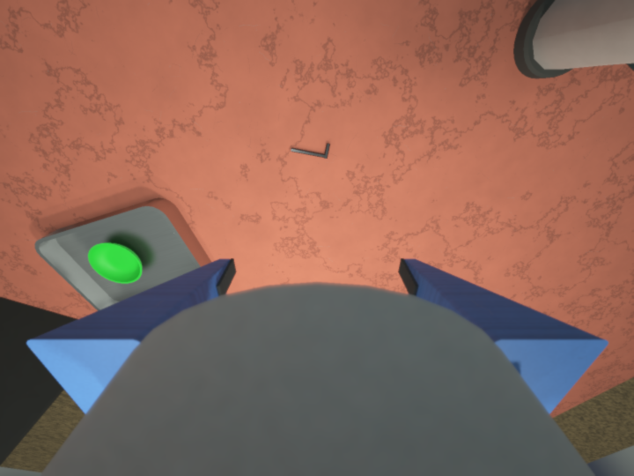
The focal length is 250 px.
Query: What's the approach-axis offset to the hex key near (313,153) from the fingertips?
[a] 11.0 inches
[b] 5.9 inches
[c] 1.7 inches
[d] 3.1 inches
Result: a
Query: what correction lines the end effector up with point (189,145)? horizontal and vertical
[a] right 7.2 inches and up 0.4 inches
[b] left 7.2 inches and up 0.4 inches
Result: b
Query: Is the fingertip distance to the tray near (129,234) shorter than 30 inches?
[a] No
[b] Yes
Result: b
